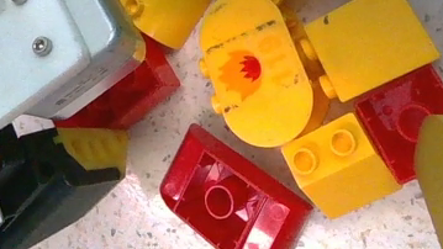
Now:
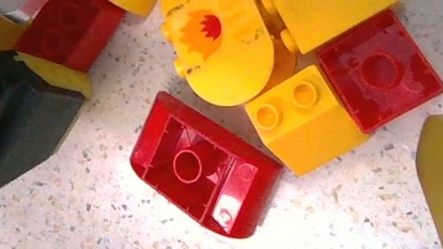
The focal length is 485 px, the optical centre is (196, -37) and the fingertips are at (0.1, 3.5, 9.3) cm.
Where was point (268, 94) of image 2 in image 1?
[305, 138]
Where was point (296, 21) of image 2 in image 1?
[336, 69]
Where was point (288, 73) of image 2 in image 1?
[325, 118]
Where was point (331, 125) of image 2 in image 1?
[366, 173]
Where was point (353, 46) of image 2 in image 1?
[391, 97]
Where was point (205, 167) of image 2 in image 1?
[236, 204]
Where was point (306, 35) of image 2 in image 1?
[346, 83]
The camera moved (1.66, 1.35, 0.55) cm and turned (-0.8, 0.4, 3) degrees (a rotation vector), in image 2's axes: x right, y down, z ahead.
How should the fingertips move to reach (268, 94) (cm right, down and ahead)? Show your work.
Same point in image 1: (305, 138)
Lens distortion: small
Without the rotation = (305, 138) rotated by (0.8, -0.4, -3) degrees = (310, 124)
Shift in x = 310 − 268 = 42 px
Pixels from centre = 310 − 196 = 114 px
Depth = (focal length × move right − pixels from centre × move ahead) / shift = (485 × 1.66 − 114 × 0.55) / 42 = (805.1 − 62.7) / 42 = 742.4 / 42 = 17.7 cm
Right of the camera = (x − centre x) × depth / focal length = (268 − 196) × 17.7 / 485 = 2.6 cm
Down from the camera = (y − centre y) × depth / focal length = (94 − (-37)) × 17.7 / 485 = 4.8 cm
From the fingertips = (right, down, depth) − fingertips = (2.6, 4.8, 17.7) − (0.1, 3.5, 9.3) = (2.5, 1.3, 8.4) cm
Between the fingers? no
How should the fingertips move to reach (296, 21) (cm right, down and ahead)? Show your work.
Same point in image 1: (336, 69)
Lens distortion: small
Without the rotation = (336, 69) rotated by (0.8, -0.4, -3) degrees = (337, 54)
Shift in x = 337 − 296 = 41 px
Pixels from centre = 337 − 196 = 141 px
Depth = (focal length × move right − pixels from centre × move ahead) / shift = (485 × 1.66 − 141 × 0.55) / 41 = (805.1 − 77.55) / 41 = 727.55 / 41 = 17.7 cm
Right of the camera = (x − centre x) × depth / focal length = (296 − 196) × 17.7 / 485 = 3.6 cm
Down from the camera = (y − centre y) × depth / focal length = (21 − (-37)) × 17.7 / 485 = 2.1 cm
From the fingertips = (right, down, depth) − fingertips = (3.6, 2.1, 17.7) − (0.1, 3.5, 9.3) = (3.5, -1.4, 8.4) cm
Between the fingers? no
